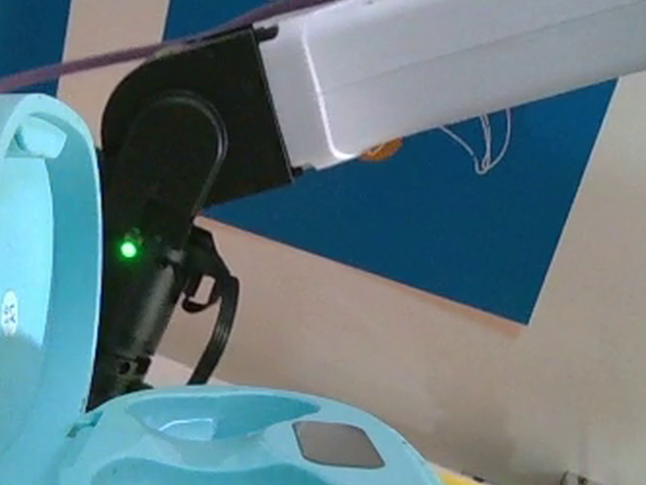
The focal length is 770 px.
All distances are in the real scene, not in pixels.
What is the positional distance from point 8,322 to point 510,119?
64.9 centimetres

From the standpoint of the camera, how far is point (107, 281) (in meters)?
0.284

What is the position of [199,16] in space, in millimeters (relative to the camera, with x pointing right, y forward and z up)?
(-122, 743, 222)

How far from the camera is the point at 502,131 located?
27.35 inches

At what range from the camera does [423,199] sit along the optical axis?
0.726 m

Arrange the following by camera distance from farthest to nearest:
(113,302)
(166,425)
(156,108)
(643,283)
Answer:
(643,283), (113,302), (156,108), (166,425)

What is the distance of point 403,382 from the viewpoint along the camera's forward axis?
77.1 centimetres

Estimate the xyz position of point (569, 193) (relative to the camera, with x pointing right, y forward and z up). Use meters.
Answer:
(0.212, 0.693, 0.043)

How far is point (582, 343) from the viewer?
719mm

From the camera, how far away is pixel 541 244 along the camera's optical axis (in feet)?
2.323

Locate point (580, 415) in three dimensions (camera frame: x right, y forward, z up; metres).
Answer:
(0.235, 0.734, -0.159)

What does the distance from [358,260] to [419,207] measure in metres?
0.078

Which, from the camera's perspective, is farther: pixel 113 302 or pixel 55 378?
pixel 113 302

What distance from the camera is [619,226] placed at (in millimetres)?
689

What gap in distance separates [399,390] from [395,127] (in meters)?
0.529

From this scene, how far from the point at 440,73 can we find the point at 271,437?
214mm

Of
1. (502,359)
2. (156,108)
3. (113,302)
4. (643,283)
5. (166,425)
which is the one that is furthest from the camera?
(502,359)

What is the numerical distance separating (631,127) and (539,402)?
10.29 inches

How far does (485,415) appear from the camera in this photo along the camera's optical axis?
2.486 feet

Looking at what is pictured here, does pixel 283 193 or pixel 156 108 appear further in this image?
pixel 283 193

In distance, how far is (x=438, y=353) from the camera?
2.477 ft

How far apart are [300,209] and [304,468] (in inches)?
26.95

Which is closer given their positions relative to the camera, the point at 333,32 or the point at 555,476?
the point at 333,32
